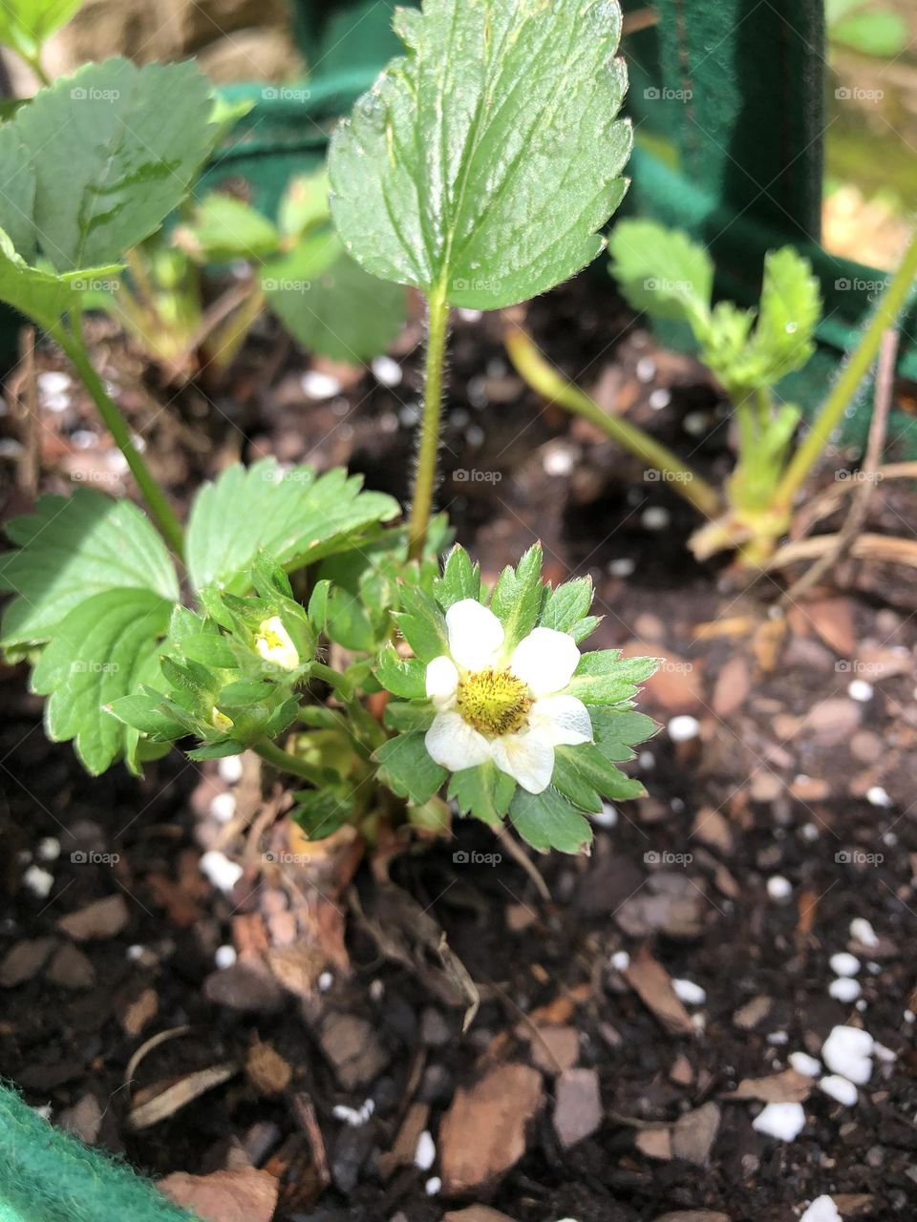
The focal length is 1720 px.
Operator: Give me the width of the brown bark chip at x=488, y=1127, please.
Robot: 1.3 centimeters.
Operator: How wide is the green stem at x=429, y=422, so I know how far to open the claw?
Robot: 0.2 centimeters.
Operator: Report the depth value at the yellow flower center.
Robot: 22.0 centimeters.
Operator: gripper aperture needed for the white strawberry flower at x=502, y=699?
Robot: 2.6 centimeters.
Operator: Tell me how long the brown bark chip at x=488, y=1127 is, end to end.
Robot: 2.2 centimeters.
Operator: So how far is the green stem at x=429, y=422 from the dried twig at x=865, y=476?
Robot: 8.3 centimeters.
